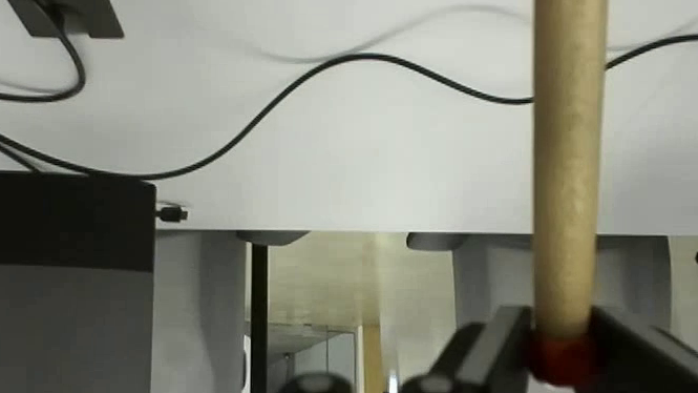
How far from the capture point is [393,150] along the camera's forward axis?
0.875 metres

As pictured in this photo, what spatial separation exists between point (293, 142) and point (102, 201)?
0.912 feet

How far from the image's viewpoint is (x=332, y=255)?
3.645m

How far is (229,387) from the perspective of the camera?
59.14 inches

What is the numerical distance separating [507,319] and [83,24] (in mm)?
585

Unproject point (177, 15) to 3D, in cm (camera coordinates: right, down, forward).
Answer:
(-13.6, -14.4, 64.5)

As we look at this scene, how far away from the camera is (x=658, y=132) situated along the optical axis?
2.726 ft

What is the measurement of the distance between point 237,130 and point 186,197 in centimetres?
20.1

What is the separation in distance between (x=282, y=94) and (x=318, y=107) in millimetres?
65

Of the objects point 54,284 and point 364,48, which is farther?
point 364,48

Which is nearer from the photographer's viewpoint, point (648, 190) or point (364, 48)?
point (364, 48)

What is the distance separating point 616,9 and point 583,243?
0.534m

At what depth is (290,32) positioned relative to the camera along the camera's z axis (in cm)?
66.4

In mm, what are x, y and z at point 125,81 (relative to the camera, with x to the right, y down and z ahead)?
(-205, -105, 744)

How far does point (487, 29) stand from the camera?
2.159 feet

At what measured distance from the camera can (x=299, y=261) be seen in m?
3.698

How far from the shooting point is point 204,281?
1.548 metres

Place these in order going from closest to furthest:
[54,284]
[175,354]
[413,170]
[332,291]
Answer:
[54,284]
[413,170]
[175,354]
[332,291]

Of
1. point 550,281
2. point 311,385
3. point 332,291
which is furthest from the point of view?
point 332,291

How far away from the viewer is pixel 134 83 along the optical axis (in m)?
0.748

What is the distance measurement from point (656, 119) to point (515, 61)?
0.662 feet

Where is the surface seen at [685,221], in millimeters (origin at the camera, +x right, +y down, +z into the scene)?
(493, 35, 1093)

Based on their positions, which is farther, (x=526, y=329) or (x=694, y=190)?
(x=694, y=190)
